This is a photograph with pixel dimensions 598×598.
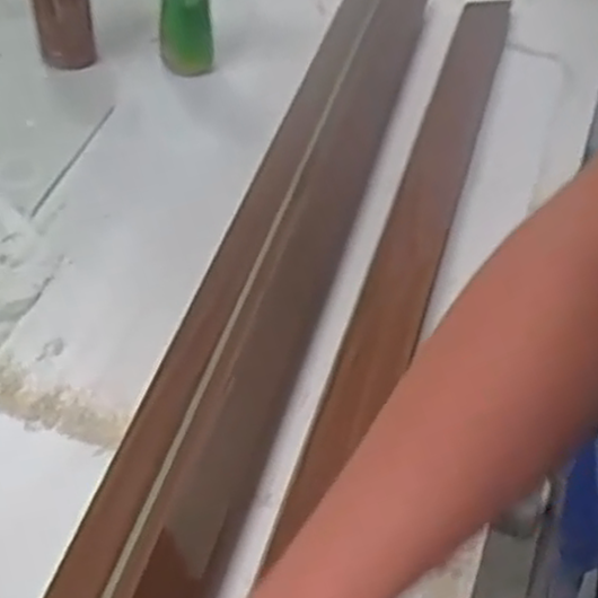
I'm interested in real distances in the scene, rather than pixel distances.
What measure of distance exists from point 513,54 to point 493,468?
2.487ft

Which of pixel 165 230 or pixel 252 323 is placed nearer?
pixel 252 323

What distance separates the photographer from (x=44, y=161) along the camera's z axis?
0.84 m

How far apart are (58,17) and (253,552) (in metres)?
0.62

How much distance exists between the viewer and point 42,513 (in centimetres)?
60.6

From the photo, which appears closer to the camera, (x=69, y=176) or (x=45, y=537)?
(x=45, y=537)

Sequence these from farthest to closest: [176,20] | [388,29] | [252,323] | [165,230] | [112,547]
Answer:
[388,29]
[176,20]
[165,230]
[252,323]
[112,547]

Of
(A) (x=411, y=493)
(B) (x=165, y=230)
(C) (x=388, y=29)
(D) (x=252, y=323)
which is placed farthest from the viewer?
(C) (x=388, y=29)

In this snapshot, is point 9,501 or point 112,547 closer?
point 112,547

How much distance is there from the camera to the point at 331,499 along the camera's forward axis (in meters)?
0.38

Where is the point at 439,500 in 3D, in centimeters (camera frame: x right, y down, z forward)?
(6.1, 8.8, 36.3)

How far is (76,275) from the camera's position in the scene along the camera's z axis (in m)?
0.75

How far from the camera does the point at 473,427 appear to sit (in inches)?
14.16

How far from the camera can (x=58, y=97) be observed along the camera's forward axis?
0.89 metres

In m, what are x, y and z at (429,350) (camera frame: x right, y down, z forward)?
(0.058, 0.023, 0.376)

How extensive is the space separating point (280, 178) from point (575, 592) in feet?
1.43

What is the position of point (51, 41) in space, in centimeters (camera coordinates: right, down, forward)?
(-26.4, -27.1, 94.5)

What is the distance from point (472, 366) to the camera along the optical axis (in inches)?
14.21

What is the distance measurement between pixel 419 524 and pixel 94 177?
569 millimetres

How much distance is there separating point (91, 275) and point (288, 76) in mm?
351

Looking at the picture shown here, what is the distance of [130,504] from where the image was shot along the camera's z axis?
562 millimetres

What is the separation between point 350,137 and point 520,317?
540 mm

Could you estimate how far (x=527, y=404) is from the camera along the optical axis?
35.8cm
